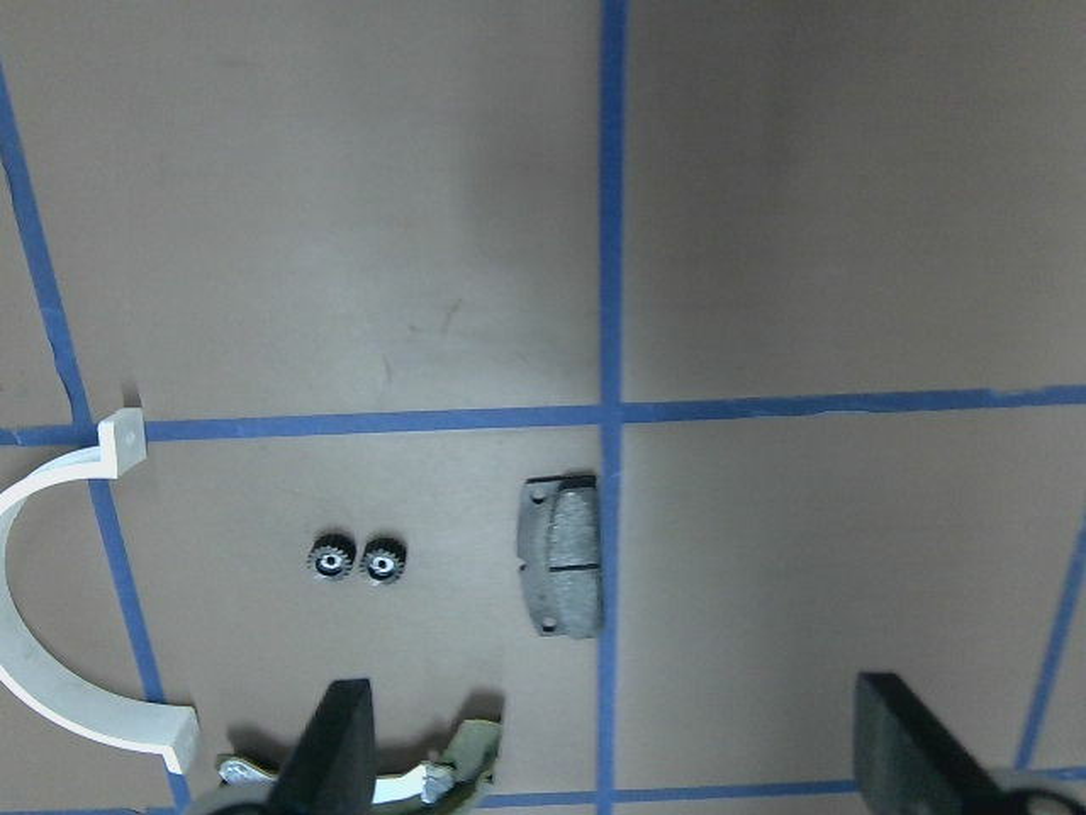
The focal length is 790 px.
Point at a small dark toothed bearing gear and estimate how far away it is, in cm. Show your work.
Pixel: (330, 559)
Edge pixels: (307, 556), (353, 556)
Size in pixels = 353 - 307 = 46 px
Actual size ≈ 2.3 cm
Distance from the camera = focal length · actual size / size in pixels = 790 · 2.3 / 46 = 39.5 cm
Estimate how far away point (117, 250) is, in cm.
33.8
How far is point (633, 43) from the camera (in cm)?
31.0
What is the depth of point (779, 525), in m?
0.392
